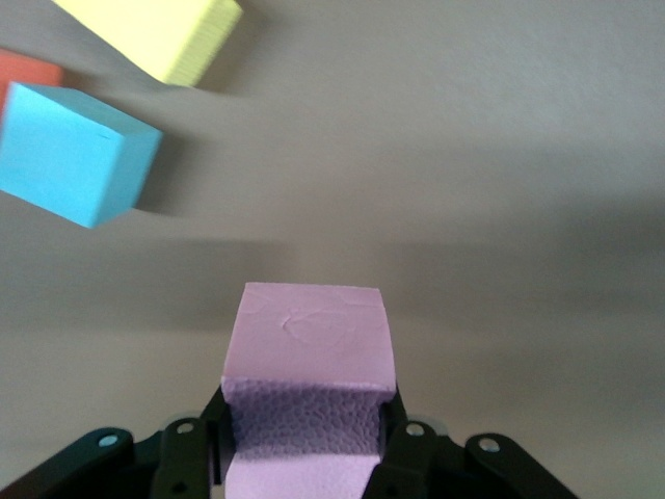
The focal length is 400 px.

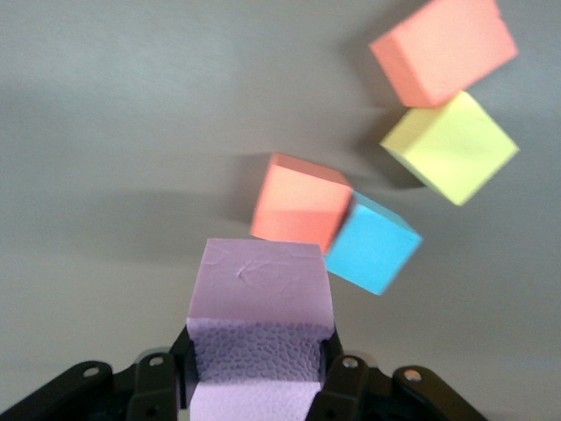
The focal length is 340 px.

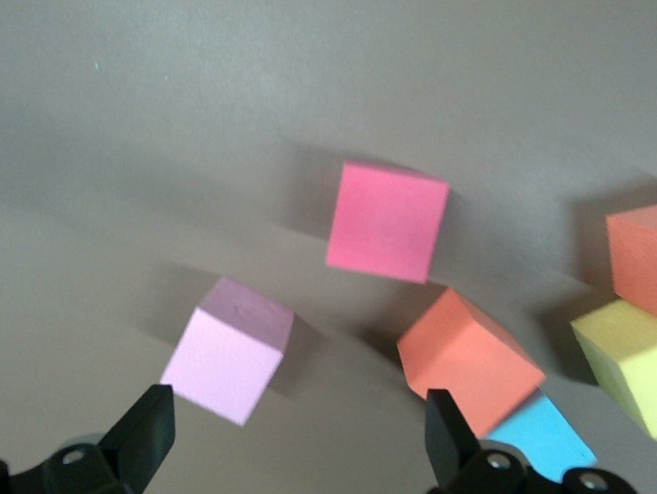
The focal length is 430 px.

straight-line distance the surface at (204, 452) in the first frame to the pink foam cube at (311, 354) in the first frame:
0.051 meters.
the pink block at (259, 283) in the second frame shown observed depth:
0.149 meters.
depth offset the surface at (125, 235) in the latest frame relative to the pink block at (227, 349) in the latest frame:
0.049 meters.
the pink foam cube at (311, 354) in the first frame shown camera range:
0.143 meters.
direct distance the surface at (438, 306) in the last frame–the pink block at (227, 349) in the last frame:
0.151 meters.
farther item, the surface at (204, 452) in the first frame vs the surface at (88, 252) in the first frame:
The surface at (88, 252) in the first frame.
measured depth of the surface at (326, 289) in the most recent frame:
0.318 meters.
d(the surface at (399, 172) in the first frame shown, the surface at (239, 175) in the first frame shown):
0.115 meters.
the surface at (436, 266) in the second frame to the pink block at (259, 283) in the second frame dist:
0.258 meters.
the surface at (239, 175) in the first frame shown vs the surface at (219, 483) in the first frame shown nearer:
The surface at (219, 483) in the first frame shown.
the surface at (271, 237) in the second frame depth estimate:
0.270 meters.
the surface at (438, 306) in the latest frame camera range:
0.311 meters.
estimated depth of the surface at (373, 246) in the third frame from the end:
0.310 meters.
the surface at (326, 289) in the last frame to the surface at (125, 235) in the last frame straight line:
0.153 meters.
